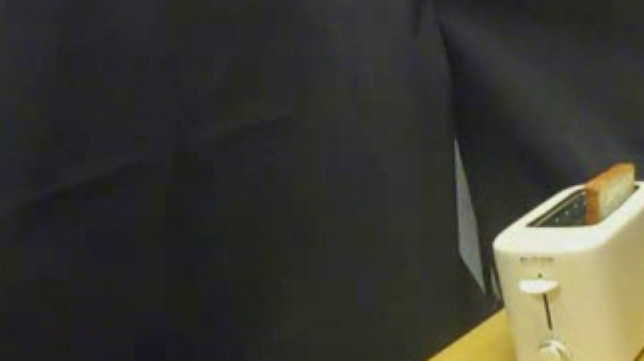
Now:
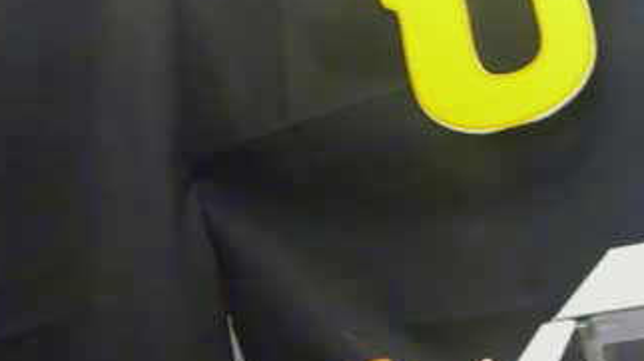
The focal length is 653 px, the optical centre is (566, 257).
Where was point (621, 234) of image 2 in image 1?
out of view
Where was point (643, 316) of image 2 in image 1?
out of view
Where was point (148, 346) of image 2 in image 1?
[371, 150]
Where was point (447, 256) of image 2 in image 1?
out of view
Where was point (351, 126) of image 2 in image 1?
out of view
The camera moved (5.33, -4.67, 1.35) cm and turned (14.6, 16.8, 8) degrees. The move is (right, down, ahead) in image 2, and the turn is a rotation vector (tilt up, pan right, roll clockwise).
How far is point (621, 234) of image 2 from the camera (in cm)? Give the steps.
Match in image 1: out of view, so can't triangulate
Depth ≈ 82.8 cm
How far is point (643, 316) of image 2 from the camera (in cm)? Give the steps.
Match in image 1: out of view, so can't triangulate
Depth ≈ 44.6 cm
